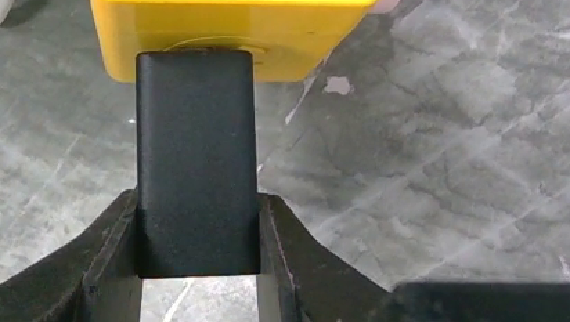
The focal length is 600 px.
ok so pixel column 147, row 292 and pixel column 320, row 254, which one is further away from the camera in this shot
Pixel column 147, row 292, it's more distant.
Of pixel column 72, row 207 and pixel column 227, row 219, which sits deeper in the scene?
That would be pixel column 72, row 207.
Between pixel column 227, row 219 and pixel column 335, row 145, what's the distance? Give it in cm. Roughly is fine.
I'd say 7 cm.
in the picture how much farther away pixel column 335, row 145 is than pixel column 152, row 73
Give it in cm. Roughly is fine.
Pixel column 335, row 145 is farther by 6 cm.
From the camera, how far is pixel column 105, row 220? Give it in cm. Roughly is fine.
It's about 12 cm away.
